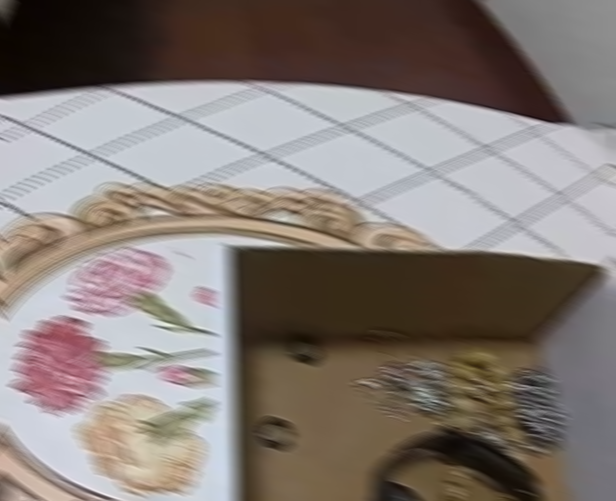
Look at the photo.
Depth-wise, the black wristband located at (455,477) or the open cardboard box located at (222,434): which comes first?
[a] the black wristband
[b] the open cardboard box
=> b
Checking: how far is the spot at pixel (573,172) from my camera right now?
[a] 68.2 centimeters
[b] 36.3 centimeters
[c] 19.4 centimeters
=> b
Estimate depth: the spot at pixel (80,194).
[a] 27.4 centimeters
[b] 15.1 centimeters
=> a
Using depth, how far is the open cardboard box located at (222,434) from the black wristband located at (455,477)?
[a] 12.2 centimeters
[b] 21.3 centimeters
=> a
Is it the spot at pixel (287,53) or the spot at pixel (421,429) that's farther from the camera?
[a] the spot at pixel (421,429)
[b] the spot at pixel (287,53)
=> b
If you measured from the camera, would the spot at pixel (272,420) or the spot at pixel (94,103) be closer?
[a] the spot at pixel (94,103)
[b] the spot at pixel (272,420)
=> b
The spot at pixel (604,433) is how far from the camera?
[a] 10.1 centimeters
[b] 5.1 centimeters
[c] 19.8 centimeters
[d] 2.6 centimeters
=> c
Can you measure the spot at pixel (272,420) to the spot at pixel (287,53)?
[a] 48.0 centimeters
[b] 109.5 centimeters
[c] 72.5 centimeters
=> b
